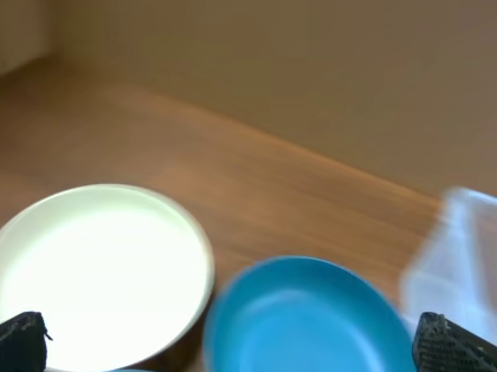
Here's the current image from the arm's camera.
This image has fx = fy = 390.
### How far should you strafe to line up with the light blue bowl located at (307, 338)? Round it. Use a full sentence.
The lateral offset of the light blue bowl located at (307, 338) from the gripper fingertips is 0.07 m to the right.

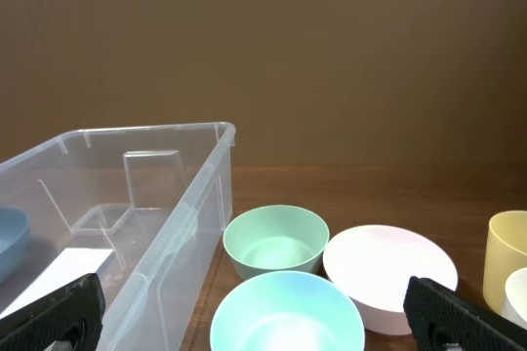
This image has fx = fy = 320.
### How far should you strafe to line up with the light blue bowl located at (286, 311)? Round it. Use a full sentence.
The lateral offset of the light blue bowl located at (286, 311) from the gripper fingertips is 0.02 m to the right.

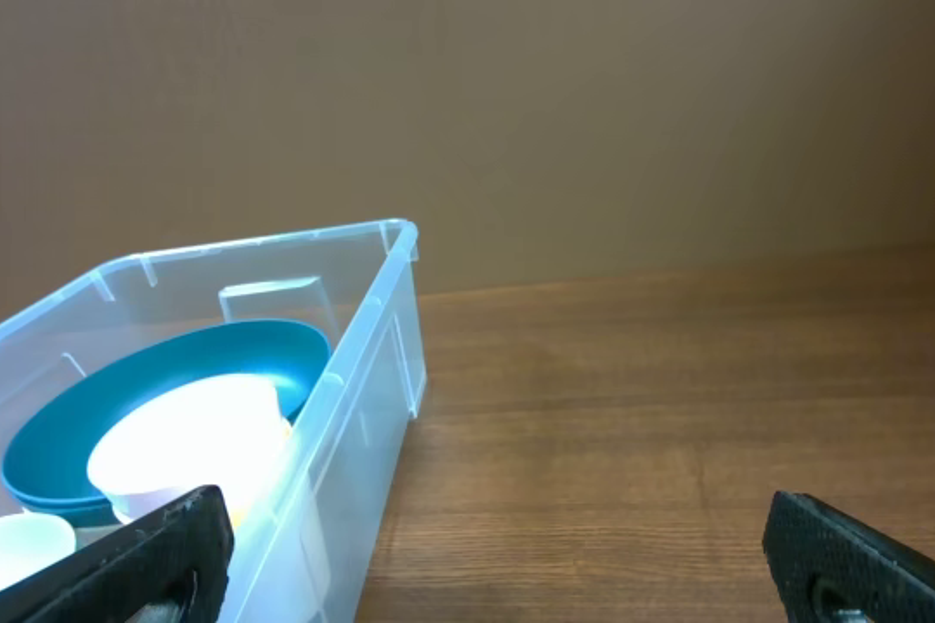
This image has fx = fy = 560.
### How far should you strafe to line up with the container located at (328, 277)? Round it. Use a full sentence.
The lateral offset of the container located at (328, 277) from the gripper fingertips is 0.16 m to the left.

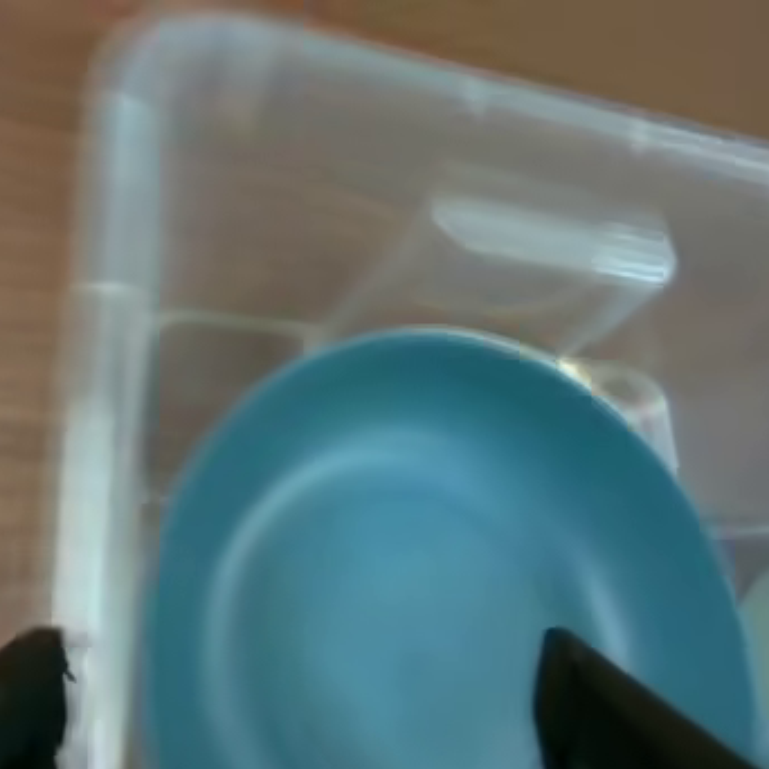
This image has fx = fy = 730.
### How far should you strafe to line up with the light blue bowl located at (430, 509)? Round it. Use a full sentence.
The lateral offset of the light blue bowl located at (430, 509) from the gripper fingertips is 0.04 m to the right.

